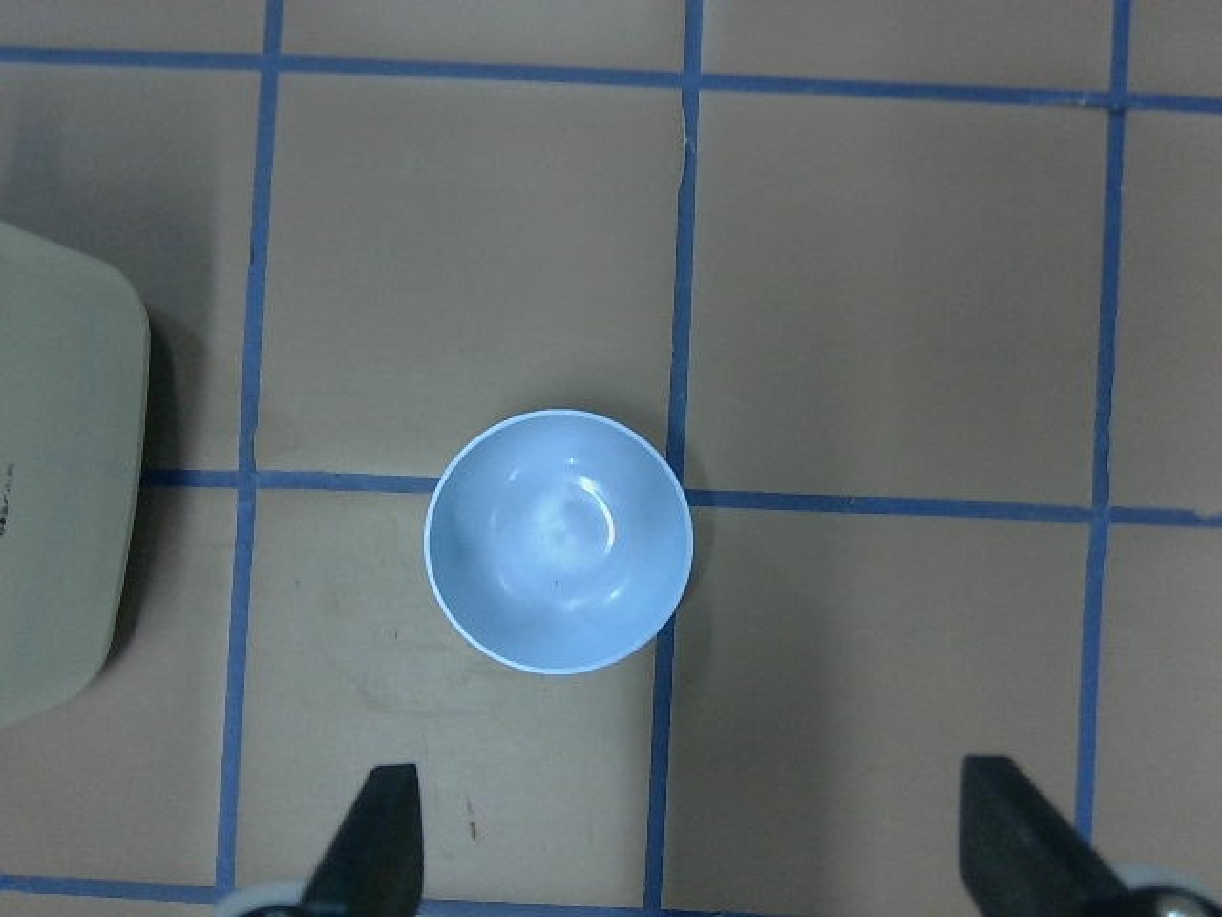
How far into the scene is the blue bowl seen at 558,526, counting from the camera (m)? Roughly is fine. Close to 0.49 m.
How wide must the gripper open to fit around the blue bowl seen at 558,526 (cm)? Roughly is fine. Roughly 14 cm.
